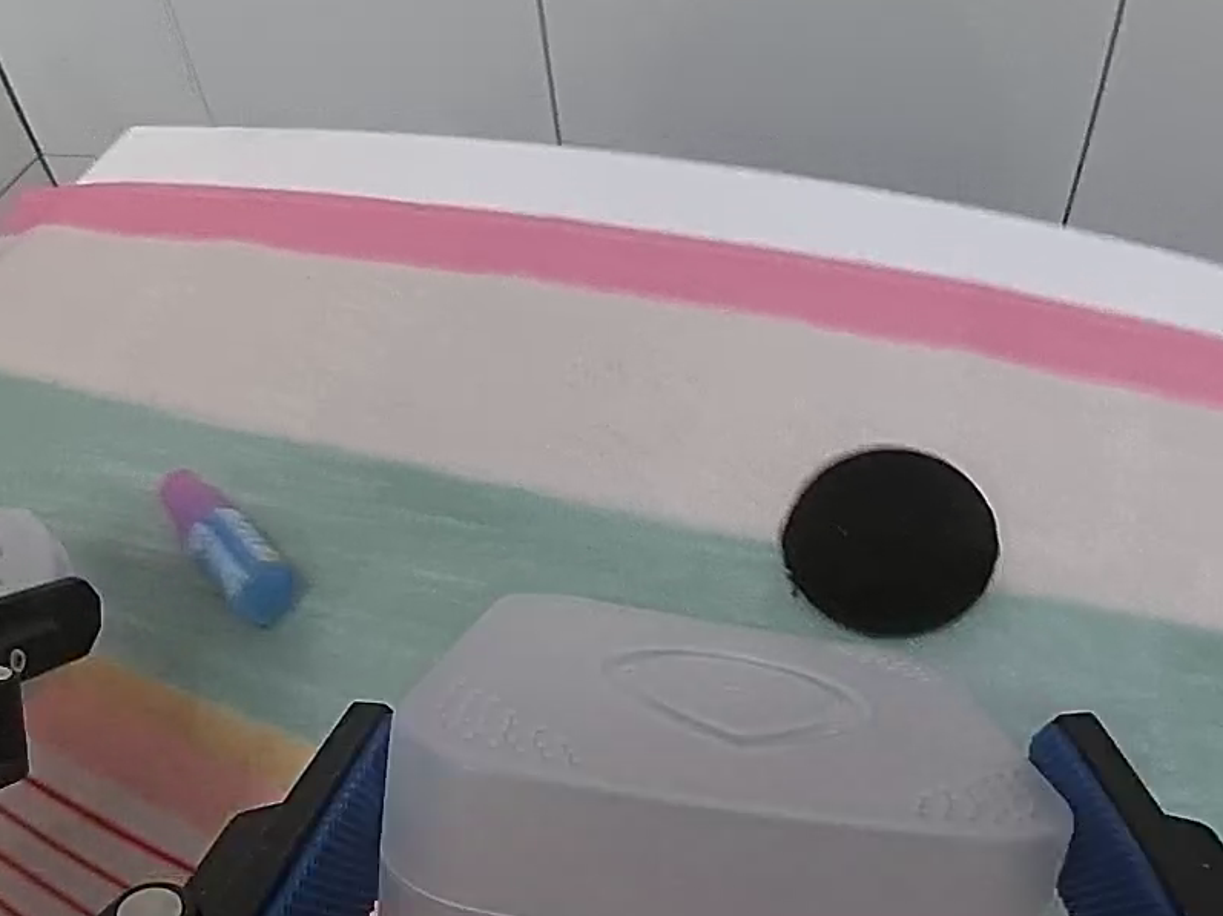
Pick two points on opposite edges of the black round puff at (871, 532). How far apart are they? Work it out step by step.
Physical size ≈ 5.4 cm
Edges: (797, 495), (987, 590)
Size in the image = √((987 - 797)² + (590 - 495)²) = 212 px
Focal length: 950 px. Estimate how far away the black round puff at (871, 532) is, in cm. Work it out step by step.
Distance = focal length · physical size / size in the image = 950 · 5.4 / 212 = 24.2 cm
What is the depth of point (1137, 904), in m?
0.080
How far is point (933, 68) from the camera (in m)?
0.683
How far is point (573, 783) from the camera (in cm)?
10.2
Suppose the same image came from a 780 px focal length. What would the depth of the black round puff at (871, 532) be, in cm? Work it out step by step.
Distance = focal length · physical size / size in the image = 780 · 5.4 / 212 = 19.9 cm
